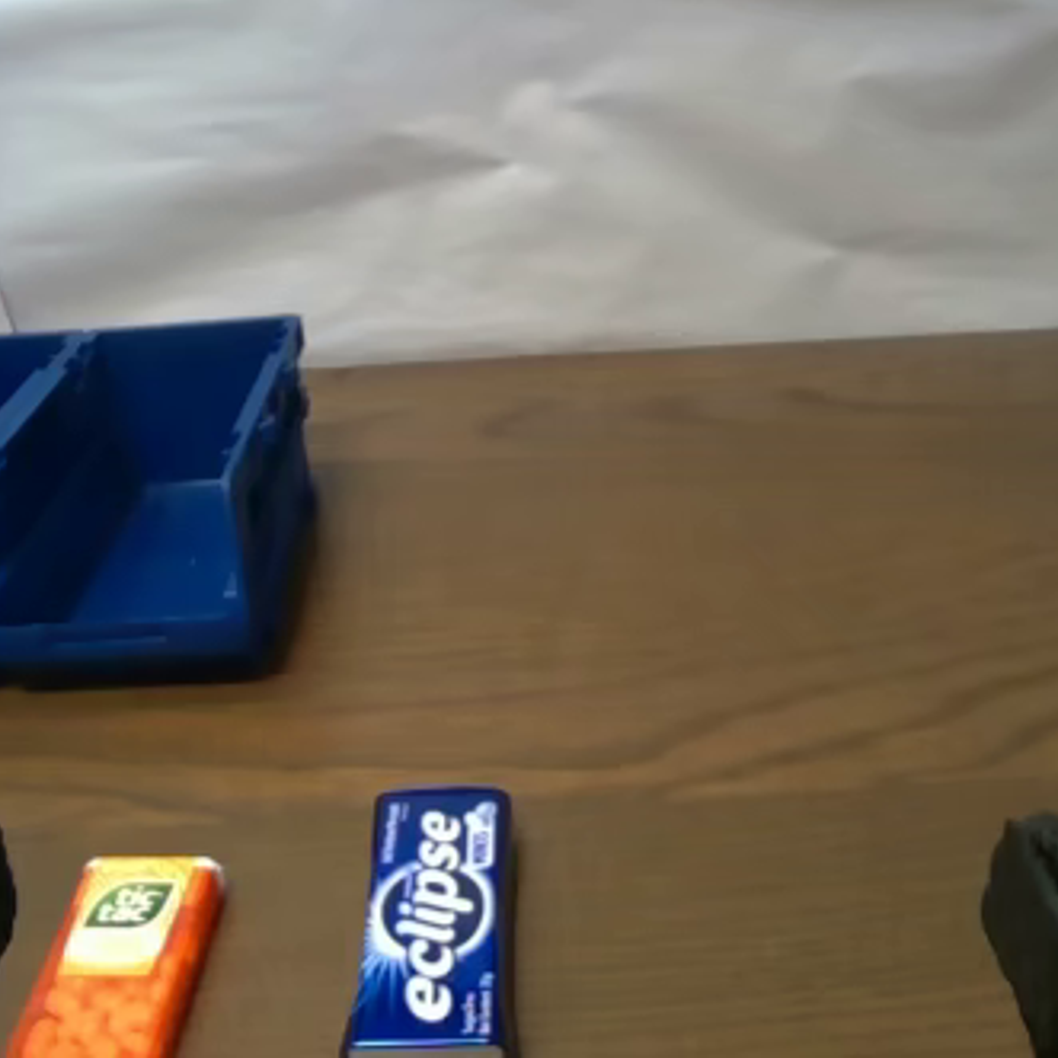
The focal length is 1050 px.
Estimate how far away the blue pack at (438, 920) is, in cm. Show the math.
Physical size ≈ 3.5 cm
Opposite edges: (365, 920), (506, 920)
Apparent size = 506 - 365 = 141 px
Distance = focal length · physical size / apparent size = 1050 · 3.5 / 141 = 26.1 cm
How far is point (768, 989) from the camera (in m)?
0.268
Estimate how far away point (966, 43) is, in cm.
54.8
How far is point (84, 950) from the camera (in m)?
0.267
